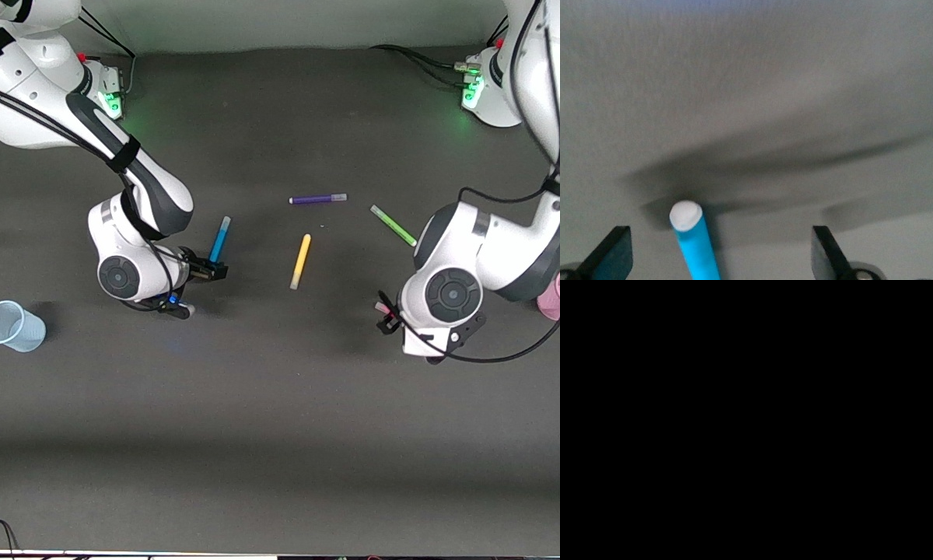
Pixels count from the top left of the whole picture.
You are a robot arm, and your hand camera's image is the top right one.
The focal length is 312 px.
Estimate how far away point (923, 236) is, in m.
0.156
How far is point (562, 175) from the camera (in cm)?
13.2
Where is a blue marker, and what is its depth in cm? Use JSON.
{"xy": [699, 267], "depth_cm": 15.0}
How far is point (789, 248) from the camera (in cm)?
16.2
